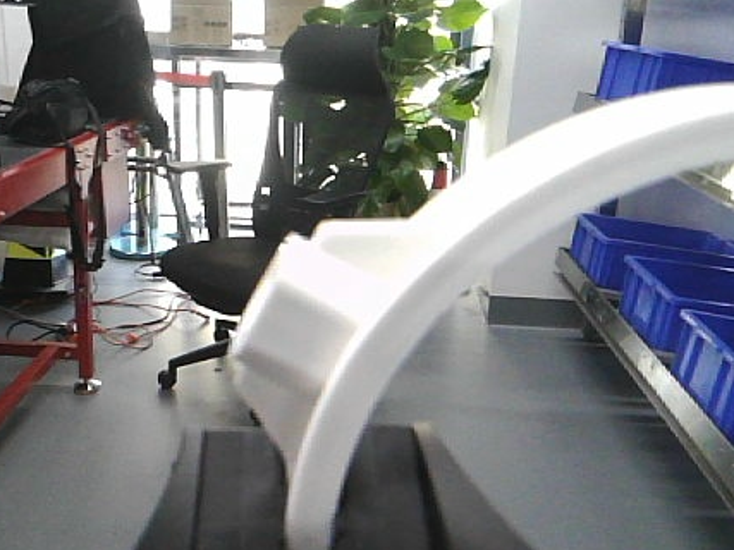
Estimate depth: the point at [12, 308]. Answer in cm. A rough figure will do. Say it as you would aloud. Three hundred four centimetres.
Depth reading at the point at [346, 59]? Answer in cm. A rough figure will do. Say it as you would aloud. Two hundred fifty-three centimetres.
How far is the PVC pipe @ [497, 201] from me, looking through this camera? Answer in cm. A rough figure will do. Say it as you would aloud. Nine centimetres.
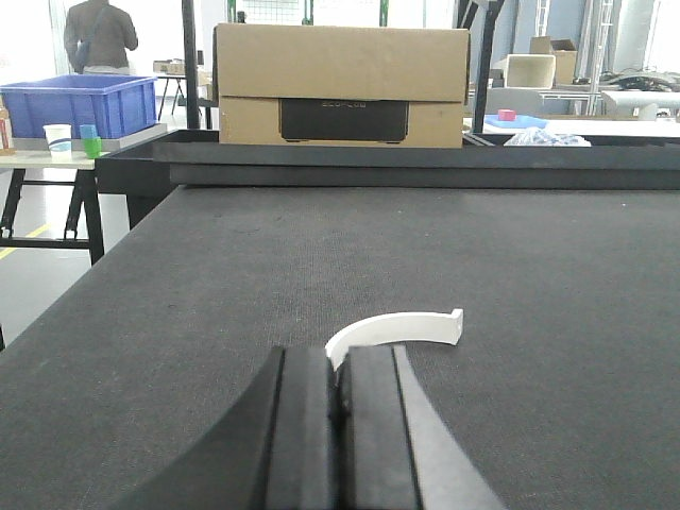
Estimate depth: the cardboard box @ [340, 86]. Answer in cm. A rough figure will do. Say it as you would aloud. Ninety-five centimetres.
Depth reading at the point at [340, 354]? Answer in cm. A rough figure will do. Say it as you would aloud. Forty-one centimetres.
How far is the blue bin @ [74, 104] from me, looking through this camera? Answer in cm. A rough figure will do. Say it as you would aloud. One hundred forty-four centimetres.
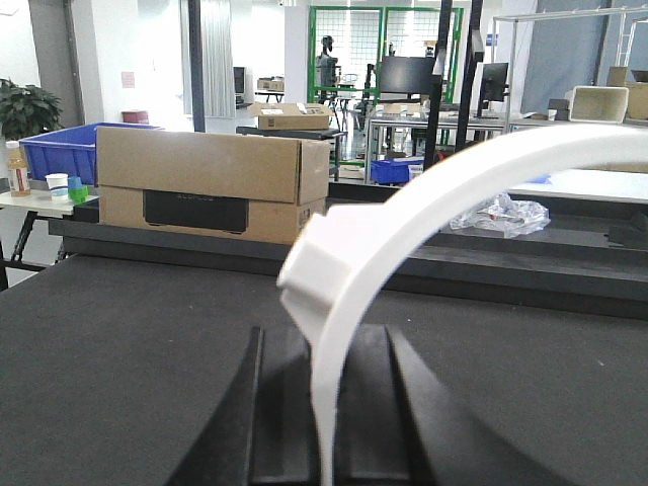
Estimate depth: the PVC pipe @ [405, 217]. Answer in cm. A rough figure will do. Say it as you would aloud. Nine centimetres.
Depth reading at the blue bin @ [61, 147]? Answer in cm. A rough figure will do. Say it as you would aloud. One hundred seventy centimetres.
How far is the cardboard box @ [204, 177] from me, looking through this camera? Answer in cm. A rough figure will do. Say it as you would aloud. One hundred four centimetres.
